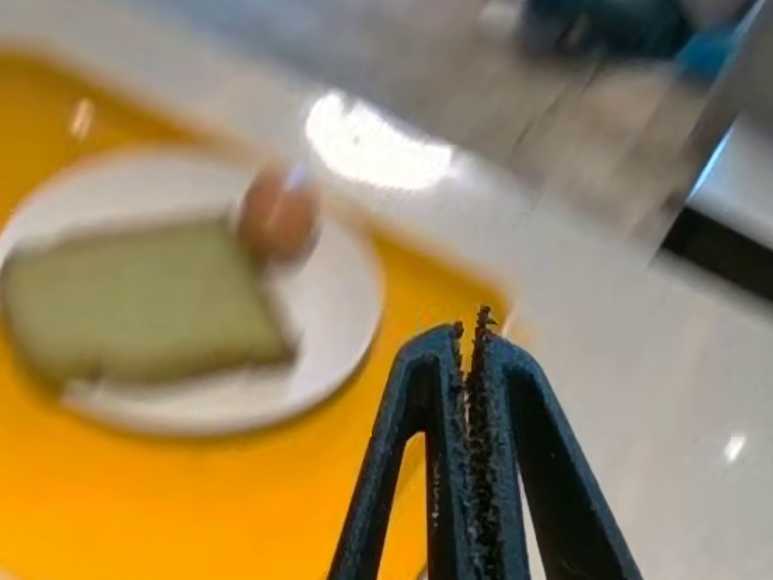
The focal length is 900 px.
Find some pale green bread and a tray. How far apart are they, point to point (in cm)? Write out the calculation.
Pale green bread: at (131, 306), depth ≈ 45.0 cm
Tray: at (169, 534), depth ≈ 41.2 cm
Offset in the image plane ≈ 11.2 cm
Depth offset = 45.0 - 41.2 = 3.8 cm
Distance = sqrt(offset in the image plane^2 + depth offset^2) = sqrt(11.2^2 + 3.8^2) = 11.8 cm
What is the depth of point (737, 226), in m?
1.68
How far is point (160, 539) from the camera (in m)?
0.41
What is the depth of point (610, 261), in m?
0.60
